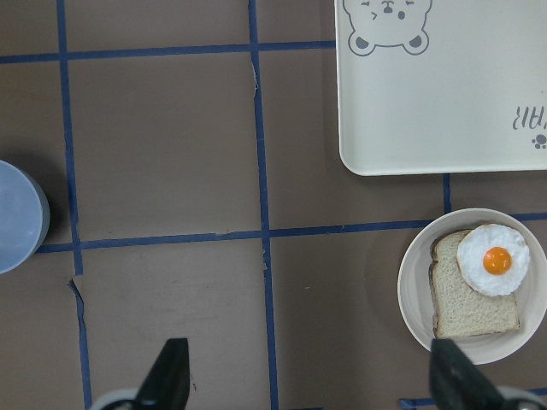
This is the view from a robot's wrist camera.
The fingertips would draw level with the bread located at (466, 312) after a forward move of 33.7 centimeters.
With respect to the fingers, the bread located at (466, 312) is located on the right.
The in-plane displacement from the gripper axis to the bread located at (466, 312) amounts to 22.8 centimeters right and 11.6 centimeters down.
